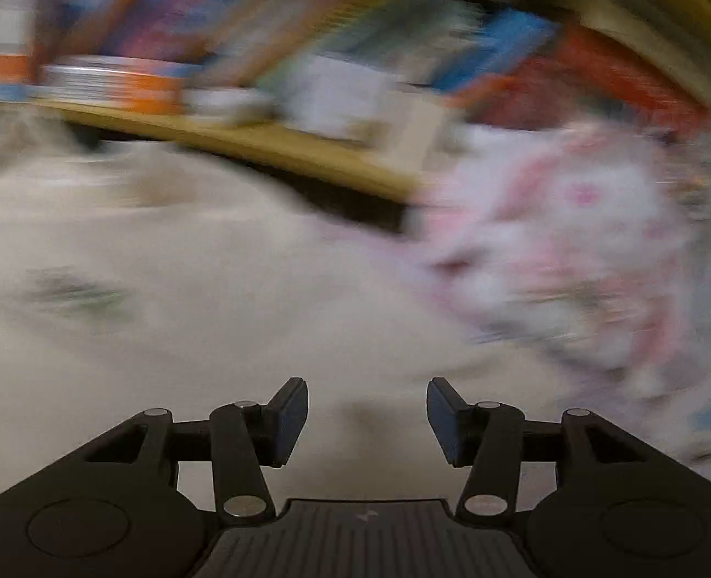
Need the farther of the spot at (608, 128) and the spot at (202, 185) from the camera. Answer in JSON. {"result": "spot at (202, 185)"}
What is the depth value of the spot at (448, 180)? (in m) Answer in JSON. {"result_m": 0.308}
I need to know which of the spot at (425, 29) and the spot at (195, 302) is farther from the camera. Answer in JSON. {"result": "spot at (425, 29)"}
